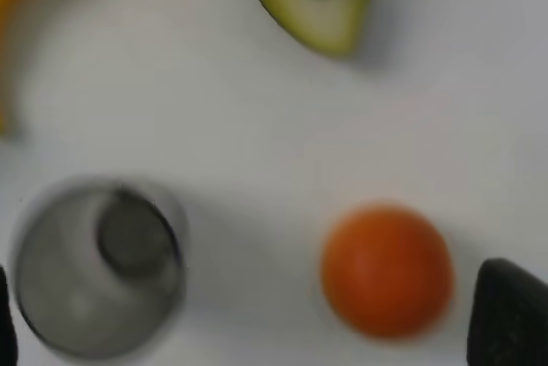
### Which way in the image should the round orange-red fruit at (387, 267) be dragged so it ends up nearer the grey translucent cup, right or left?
Left

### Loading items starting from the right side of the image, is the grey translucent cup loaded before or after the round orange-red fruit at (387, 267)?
After

